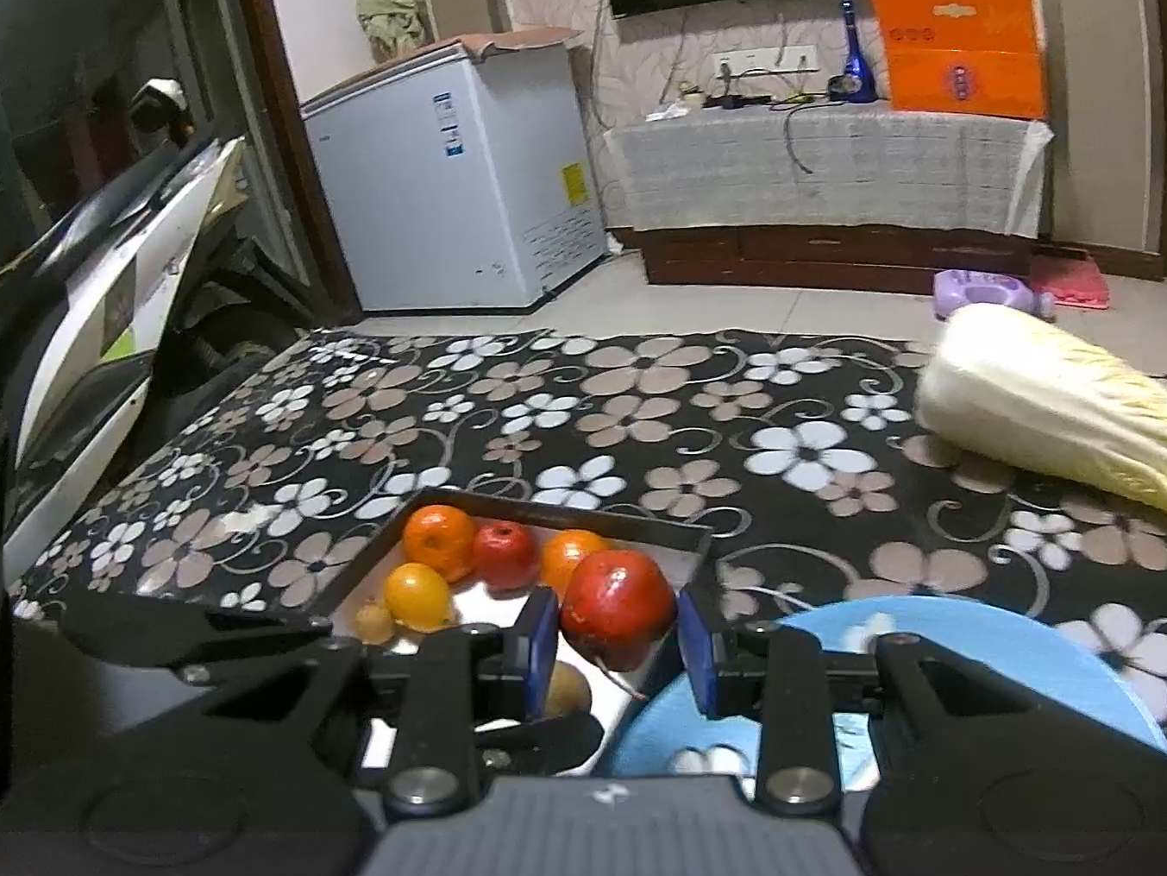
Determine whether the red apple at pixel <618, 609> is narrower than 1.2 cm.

nope

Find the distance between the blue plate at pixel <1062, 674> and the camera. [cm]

Somewhere near 18.7 cm.

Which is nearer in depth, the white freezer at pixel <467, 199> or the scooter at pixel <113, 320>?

The scooter is in front.

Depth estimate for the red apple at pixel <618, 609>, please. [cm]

That's 13.7 cm.

